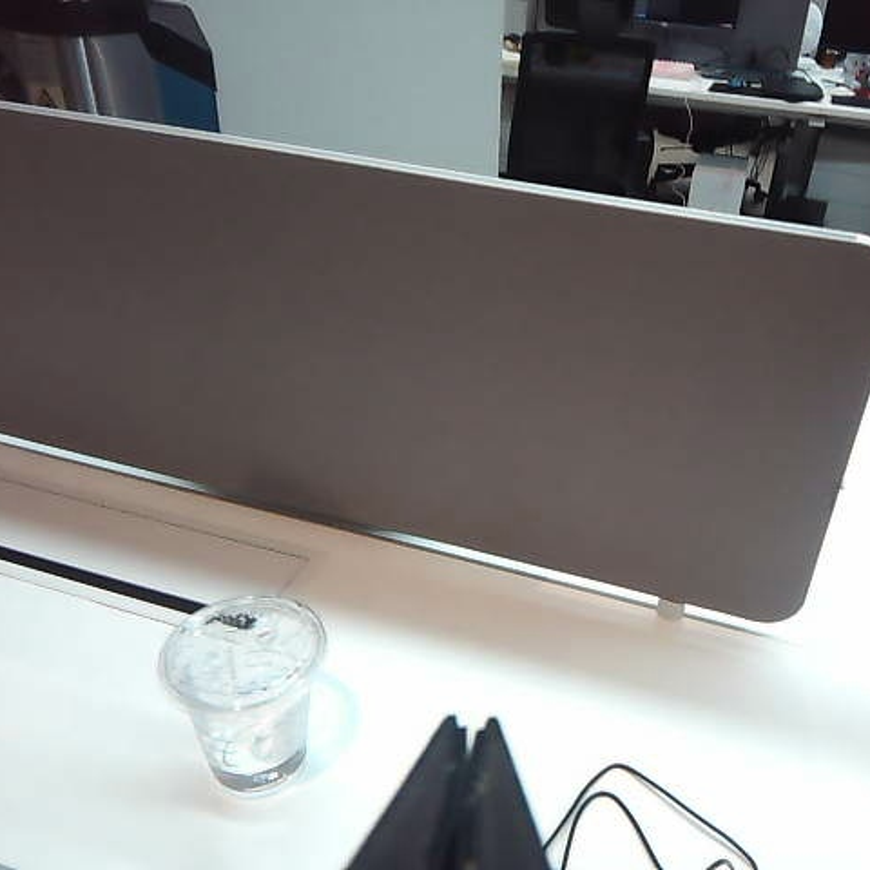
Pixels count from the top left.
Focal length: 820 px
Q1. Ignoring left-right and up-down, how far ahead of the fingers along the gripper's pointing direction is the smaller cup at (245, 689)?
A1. 26.8 cm.

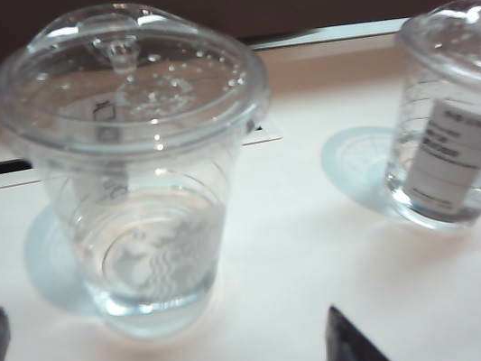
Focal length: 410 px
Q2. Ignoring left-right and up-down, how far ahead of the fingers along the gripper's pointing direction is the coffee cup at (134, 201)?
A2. 16.3 cm.

